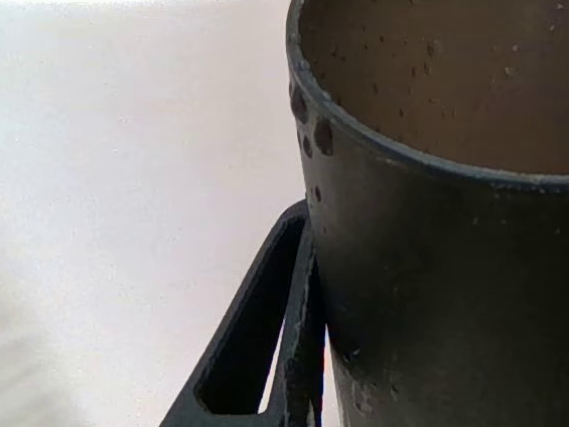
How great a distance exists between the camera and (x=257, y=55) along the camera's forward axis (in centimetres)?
22.9

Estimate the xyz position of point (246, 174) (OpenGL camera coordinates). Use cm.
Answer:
(-1.3, 1.4, -24.9)

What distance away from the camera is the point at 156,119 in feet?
0.797

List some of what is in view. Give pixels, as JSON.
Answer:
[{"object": "cup", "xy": [521, 275]}]

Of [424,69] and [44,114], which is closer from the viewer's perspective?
[424,69]

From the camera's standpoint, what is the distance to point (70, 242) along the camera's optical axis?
0.940 feet

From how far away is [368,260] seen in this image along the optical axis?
0.083 meters

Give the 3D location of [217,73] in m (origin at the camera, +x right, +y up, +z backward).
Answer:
(-0.021, 0.047, -0.232)

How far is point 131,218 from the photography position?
0.269 meters

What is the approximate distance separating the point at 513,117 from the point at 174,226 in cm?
16.7

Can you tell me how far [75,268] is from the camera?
0.295 meters

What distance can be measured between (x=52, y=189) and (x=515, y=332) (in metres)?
0.229

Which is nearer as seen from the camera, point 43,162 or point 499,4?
point 499,4

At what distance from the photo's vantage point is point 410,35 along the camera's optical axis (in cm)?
11.2

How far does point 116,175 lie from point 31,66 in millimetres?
45

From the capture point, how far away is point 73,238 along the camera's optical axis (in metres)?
0.285

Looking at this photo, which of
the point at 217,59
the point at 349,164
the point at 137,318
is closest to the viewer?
the point at 349,164
